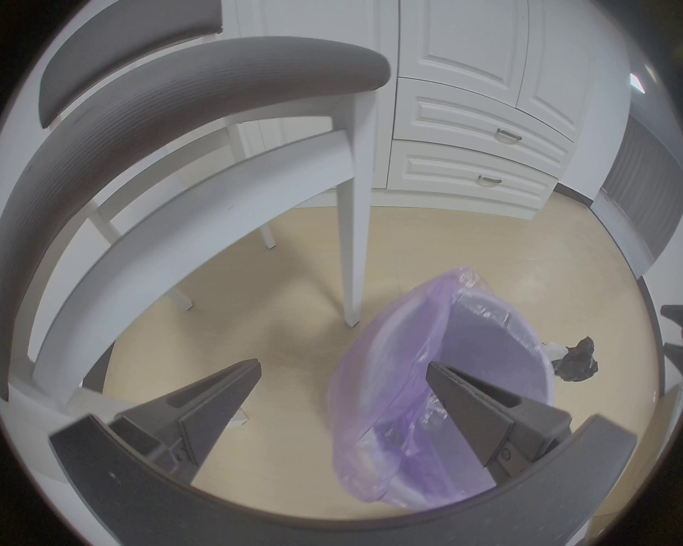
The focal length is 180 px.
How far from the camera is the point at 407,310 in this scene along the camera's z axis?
18.0cm

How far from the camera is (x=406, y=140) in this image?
471mm

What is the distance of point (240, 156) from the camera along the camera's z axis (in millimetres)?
343

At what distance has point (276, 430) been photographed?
11.42 inches

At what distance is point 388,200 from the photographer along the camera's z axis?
2.215 feet

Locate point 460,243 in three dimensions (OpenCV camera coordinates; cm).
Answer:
(41.4, -10.4, 56.7)

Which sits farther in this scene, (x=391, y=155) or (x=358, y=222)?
(x=391, y=155)

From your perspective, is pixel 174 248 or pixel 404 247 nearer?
pixel 174 248

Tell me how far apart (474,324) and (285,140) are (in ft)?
2.130

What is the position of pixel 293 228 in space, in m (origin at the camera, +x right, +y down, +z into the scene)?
(-0.171, -0.162, 0.639)

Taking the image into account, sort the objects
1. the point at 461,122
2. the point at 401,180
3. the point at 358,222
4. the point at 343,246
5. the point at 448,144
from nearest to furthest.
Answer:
1. the point at 358,222
2. the point at 343,246
3. the point at 461,122
4. the point at 448,144
5. the point at 401,180

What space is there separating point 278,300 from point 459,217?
0.736 m

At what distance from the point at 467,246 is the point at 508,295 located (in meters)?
0.215

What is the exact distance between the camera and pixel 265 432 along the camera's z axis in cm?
28.7

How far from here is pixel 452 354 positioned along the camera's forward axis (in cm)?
20.5

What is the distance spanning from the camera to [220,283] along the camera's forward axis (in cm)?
50.9

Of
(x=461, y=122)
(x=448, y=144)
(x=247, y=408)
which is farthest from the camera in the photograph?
(x=448, y=144)

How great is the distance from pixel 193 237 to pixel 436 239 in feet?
2.132

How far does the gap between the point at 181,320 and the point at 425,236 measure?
0.826 metres

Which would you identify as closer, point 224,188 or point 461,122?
point 224,188

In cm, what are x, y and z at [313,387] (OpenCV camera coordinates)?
(-5.8, 23.7, 34.5)

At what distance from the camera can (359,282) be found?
0.923 ft

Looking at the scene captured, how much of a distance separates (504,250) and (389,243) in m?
0.454
